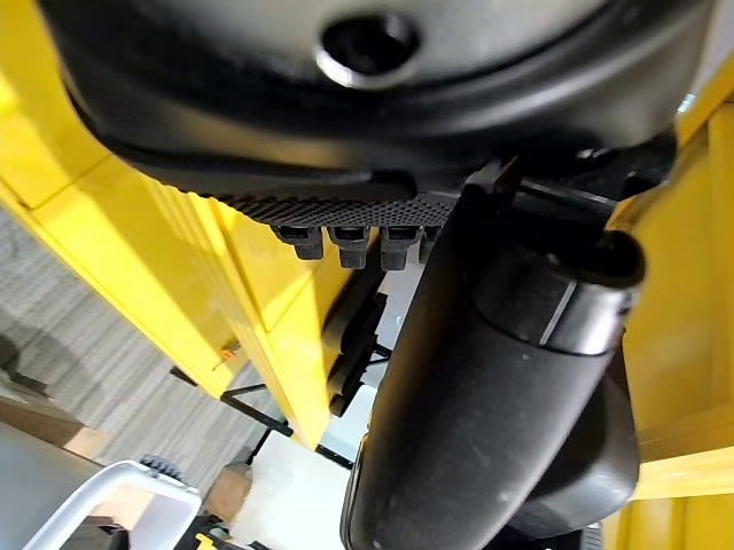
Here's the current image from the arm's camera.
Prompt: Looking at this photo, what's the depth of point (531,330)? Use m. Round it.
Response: 0.06 m from the camera.

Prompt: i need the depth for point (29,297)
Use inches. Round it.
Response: Somewhere near 27 in.

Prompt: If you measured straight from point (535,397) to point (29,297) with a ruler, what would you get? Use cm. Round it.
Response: About 95 cm, straight-line.

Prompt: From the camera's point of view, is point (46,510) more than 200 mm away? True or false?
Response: true

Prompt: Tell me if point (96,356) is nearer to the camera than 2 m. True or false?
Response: true

